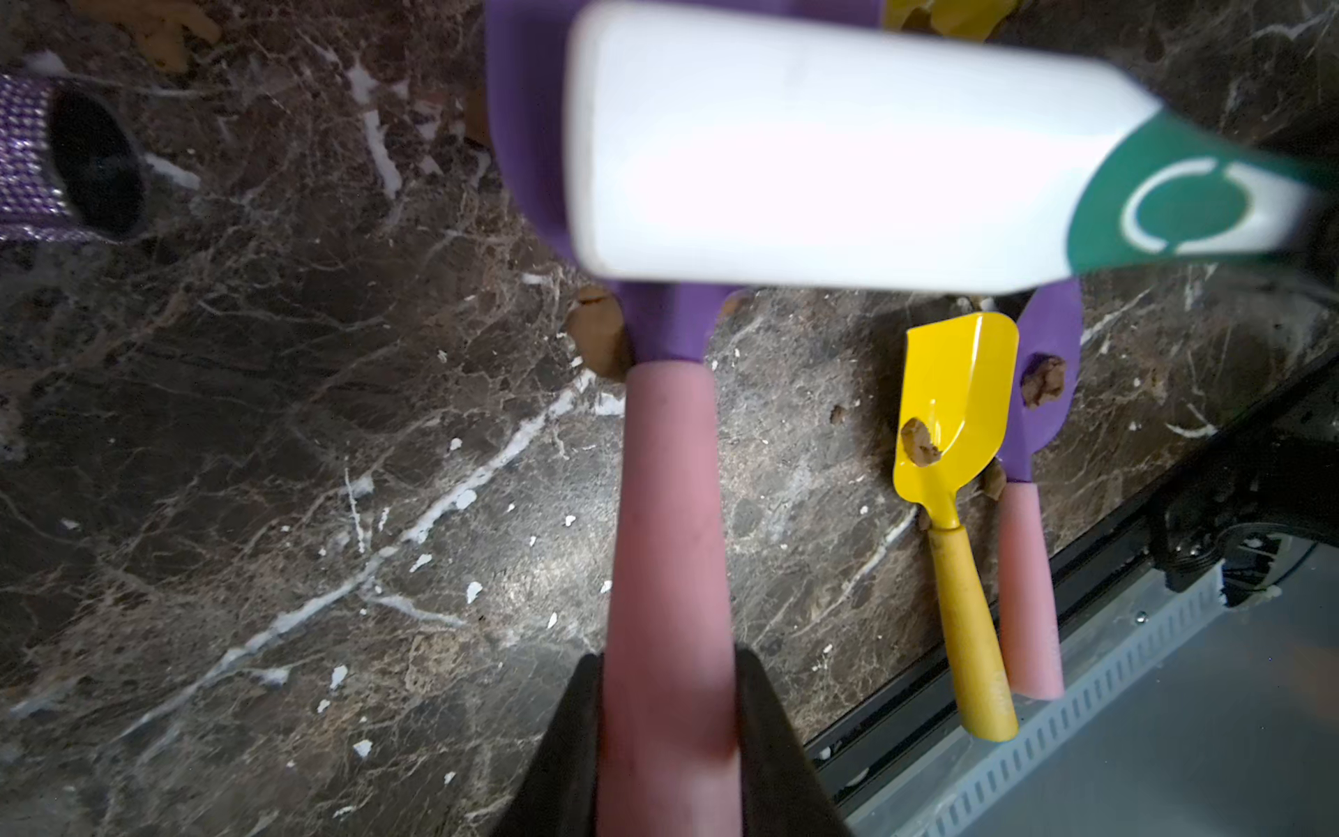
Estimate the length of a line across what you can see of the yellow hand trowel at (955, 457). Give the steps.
Real span ≈ 18.6 cm
Opposite edges: (955, 318), (955, 696)
Span in pixels = 696 − 318 = 378 px
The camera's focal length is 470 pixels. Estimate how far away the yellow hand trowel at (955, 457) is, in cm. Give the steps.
Depth = focal length × real span ÷ span in pixels = 470 × 18.6 ÷ 378 = 23.1 cm
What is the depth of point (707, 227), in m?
0.067
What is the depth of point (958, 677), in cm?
24.5
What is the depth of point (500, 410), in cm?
18.2
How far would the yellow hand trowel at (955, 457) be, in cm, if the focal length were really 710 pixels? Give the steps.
Depth = focal length × real span ÷ span in pixels = 710 × 18.6 ÷ 378 = 34.9 cm
